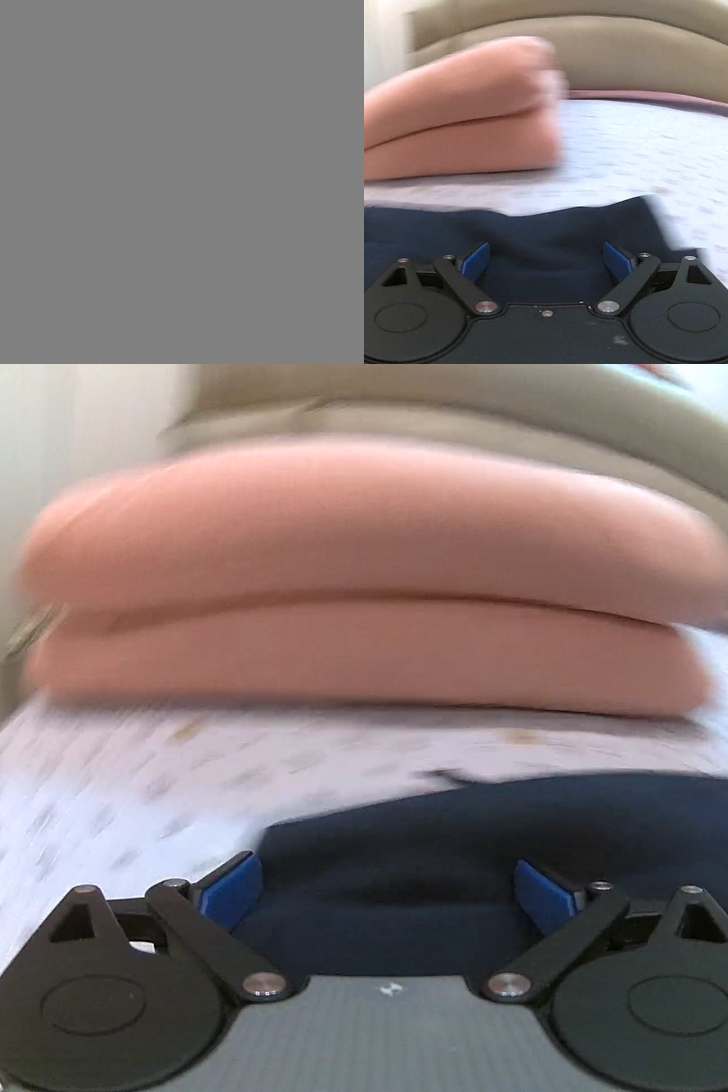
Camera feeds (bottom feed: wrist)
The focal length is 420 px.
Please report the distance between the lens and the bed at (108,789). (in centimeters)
around 21.0 cm

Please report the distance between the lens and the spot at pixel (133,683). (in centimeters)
around 29.2 cm

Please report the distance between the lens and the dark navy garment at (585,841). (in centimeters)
around 13.8 cm

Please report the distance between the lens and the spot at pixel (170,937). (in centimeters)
around 7.1 cm

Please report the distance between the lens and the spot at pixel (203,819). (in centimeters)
around 19.8 cm

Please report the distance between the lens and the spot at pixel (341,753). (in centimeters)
around 25.0 cm

